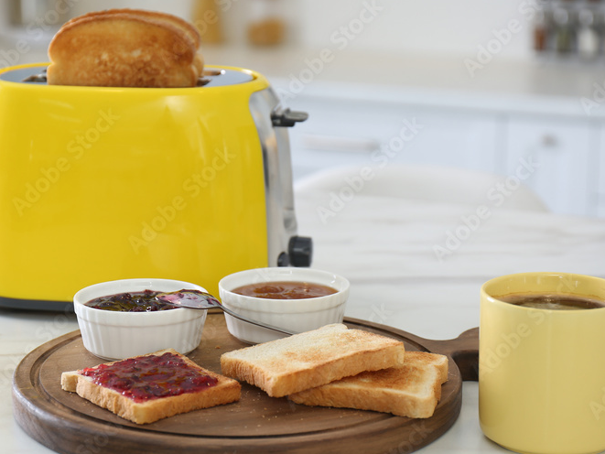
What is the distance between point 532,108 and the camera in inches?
90.9

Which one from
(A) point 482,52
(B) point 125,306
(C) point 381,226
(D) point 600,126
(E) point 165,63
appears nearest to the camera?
(B) point 125,306

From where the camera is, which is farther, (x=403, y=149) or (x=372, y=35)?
(x=372, y=35)

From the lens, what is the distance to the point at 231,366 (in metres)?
0.73

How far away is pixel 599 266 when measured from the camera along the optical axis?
1.14m

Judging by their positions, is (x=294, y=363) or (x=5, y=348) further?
(x=5, y=348)

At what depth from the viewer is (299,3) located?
313cm

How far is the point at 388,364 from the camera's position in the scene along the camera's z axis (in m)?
0.72

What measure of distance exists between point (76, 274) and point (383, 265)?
401mm

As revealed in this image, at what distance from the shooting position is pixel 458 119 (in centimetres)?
239

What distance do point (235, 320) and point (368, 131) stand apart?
1703 mm

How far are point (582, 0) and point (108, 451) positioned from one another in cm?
242

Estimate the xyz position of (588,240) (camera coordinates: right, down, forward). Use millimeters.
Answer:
(376, 17, 1256)

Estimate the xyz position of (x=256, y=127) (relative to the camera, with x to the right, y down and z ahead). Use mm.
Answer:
(-46, -100, 951)

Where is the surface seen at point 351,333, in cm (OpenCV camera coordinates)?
(4, 8, 76)

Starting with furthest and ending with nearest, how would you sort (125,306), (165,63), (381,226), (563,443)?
(381,226), (165,63), (125,306), (563,443)

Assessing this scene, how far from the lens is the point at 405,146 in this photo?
2.45 metres

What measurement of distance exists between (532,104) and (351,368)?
173cm

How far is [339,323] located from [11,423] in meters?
0.28

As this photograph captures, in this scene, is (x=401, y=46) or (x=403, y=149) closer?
(x=403, y=149)

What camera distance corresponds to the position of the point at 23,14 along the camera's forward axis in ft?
10.6

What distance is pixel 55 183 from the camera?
902 mm

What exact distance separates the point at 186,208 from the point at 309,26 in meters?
2.33
